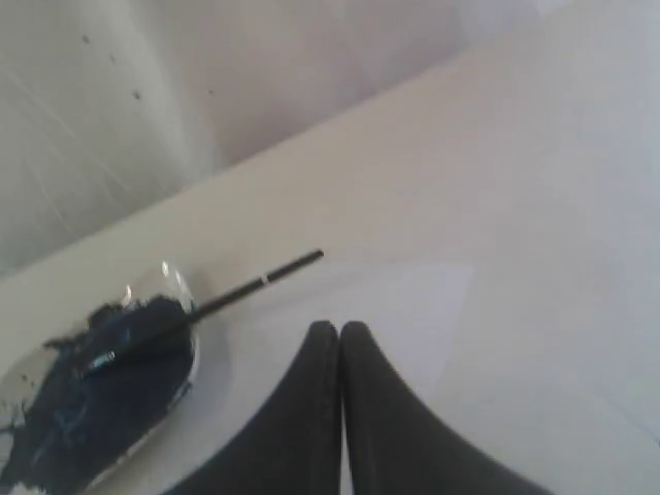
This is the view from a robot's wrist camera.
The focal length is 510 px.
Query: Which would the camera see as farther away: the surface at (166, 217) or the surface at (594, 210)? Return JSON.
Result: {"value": "surface at (166, 217)"}
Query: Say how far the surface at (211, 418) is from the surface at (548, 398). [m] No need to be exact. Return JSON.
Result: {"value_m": 0.24}
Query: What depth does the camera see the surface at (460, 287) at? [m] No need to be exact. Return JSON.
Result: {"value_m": 0.37}
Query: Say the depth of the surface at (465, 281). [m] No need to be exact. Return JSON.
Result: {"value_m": 0.37}
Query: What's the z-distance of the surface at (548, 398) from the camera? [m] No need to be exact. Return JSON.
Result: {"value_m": 0.28}
